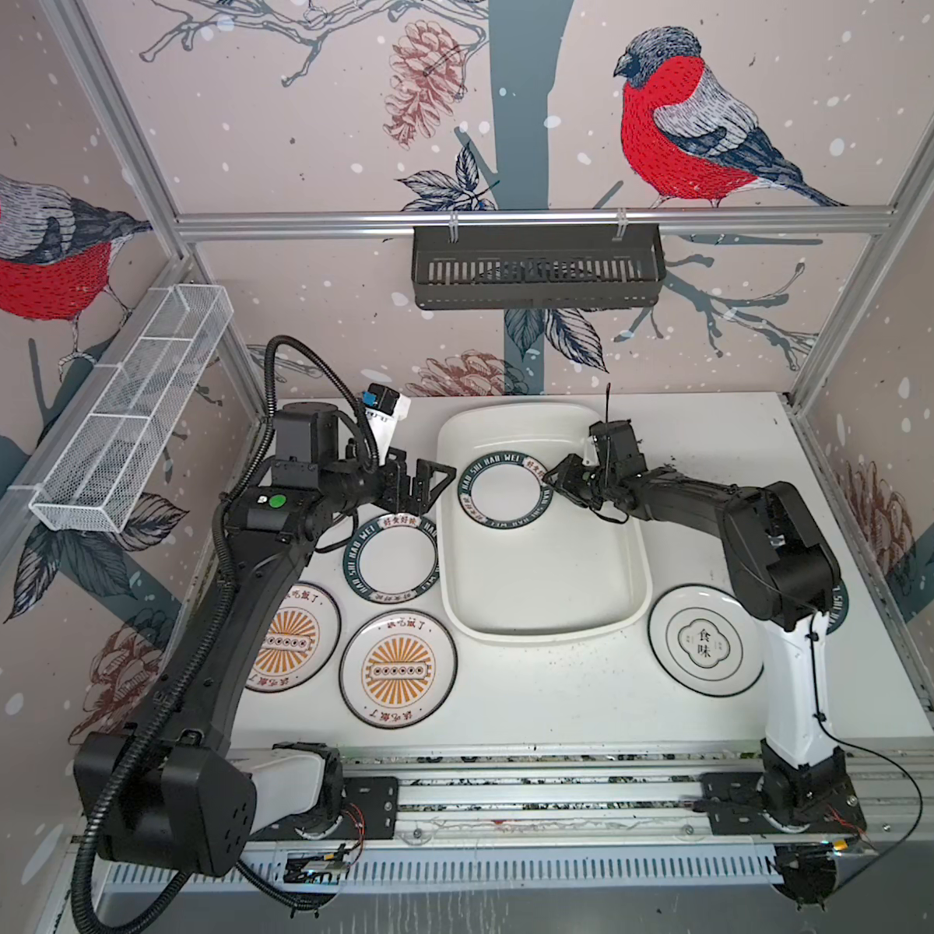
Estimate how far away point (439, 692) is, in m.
0.836
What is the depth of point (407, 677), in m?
0.856
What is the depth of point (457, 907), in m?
0.682
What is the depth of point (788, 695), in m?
0.620
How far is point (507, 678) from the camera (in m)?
0.867
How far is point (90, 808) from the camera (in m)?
0.399
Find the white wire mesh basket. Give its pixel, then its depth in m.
(99, 477), 0.718 m
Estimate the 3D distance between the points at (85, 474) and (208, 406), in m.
0.406
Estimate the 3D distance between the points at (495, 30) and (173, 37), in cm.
43.8
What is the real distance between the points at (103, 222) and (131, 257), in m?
0.063
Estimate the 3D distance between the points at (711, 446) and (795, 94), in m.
0.625
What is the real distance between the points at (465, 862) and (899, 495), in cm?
87.7
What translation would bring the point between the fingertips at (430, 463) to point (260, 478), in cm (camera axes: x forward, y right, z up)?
-18.1, -15.4, -1.1
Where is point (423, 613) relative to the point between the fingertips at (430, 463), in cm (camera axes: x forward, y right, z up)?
14.7, -3.0, -24.7
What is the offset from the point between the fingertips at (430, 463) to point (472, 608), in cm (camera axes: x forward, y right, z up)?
15.7, 5.0, -24.1
